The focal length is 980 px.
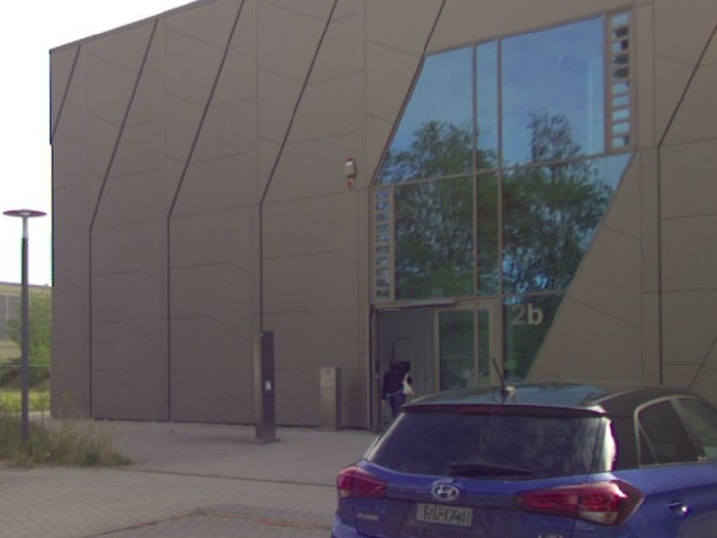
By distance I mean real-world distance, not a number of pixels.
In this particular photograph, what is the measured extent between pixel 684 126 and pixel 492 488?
14579 mm

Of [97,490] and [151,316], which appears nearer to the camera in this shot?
[97,490]

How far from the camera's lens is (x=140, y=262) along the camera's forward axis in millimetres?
24088

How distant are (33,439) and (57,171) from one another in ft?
38.4

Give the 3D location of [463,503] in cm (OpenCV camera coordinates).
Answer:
(50, 113, 500)

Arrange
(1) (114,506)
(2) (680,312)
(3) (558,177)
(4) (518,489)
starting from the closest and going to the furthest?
(4) (518,489) → (1) (114,506) → (2) (680,312) → (3) (558,177)

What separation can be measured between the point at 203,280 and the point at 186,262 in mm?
656

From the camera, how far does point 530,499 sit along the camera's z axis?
187 inches

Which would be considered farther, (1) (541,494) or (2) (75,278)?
(2) (75,278)

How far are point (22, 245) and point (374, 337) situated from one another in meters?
7.00

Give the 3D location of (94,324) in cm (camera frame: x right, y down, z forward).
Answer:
(-683, 134, 2481)

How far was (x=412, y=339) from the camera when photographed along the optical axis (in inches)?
898

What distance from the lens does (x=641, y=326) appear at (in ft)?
60.0

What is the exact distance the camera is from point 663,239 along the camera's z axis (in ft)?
59.9

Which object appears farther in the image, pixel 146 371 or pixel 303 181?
pixel 146 371

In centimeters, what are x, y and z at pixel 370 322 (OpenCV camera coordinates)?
(19, 108, 2084)

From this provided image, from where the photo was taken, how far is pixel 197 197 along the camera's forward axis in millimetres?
23390

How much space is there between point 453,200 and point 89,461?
31815mm

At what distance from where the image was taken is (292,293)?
21.8 metres

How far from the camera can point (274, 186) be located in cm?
2236

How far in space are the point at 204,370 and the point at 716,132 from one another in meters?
11.3

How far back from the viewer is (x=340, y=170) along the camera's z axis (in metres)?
21.5

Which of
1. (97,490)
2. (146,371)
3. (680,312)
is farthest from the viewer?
(146,371)
